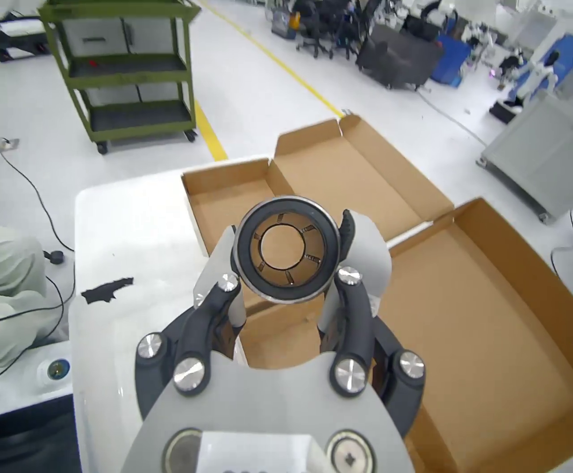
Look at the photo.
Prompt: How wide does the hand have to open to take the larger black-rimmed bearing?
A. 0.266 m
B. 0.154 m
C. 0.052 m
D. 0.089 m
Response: C.

